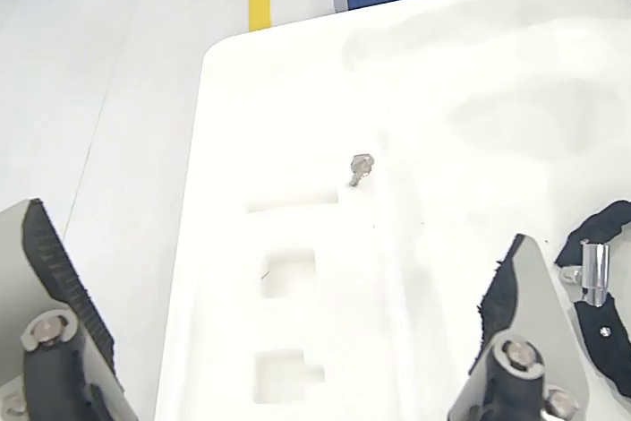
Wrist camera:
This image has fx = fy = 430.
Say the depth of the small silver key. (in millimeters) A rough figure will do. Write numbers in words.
four hundred thirty-three millimetres
